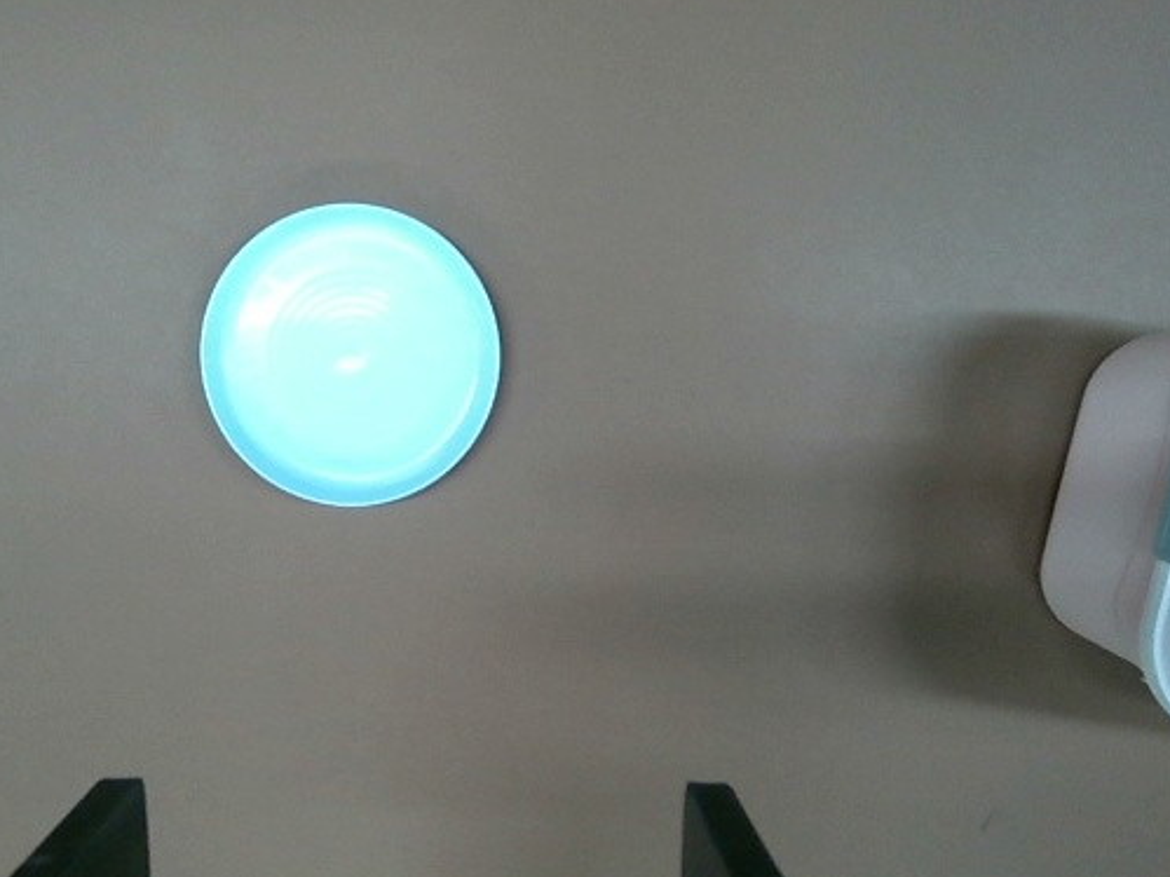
Width of the blue plate at (x=352, y=338) greater than 7.5 cm? Reply YES or NO. YES
How far away does the blue plate at (x=352, y=338) sit from the point where this was shot? Give it in cm. 57.1 cm
